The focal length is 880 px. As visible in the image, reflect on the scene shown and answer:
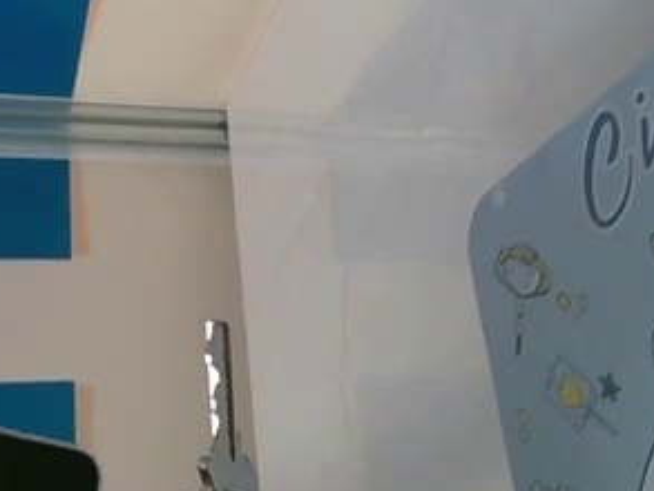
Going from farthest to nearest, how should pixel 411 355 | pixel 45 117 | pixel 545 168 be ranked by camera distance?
pixel 45 117 > pixel 411 355 > pixel 545 168

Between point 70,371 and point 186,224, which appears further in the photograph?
point 186,224

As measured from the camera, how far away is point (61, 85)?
2.434 ft

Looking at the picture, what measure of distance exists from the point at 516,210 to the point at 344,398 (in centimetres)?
30.6

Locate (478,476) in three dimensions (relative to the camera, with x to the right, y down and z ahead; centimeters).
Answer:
(6.1, 9.4, 36.8)

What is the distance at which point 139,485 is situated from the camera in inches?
27.58

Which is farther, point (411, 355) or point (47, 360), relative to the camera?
point (47, 360)

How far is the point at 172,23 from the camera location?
27.00 inches

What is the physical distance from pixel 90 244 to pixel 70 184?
0.061 metres

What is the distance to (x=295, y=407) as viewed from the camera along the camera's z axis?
580mm

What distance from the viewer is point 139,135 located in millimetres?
799

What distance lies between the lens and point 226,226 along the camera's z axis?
2.670 ft

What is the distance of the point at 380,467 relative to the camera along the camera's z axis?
458mm

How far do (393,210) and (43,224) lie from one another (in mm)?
416

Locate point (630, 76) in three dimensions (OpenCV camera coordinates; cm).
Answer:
(5.8, -3.2, 17.8)

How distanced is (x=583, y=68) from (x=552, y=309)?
138mm

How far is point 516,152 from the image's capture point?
13.70 inches

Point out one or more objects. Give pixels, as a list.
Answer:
- key (215, 373)
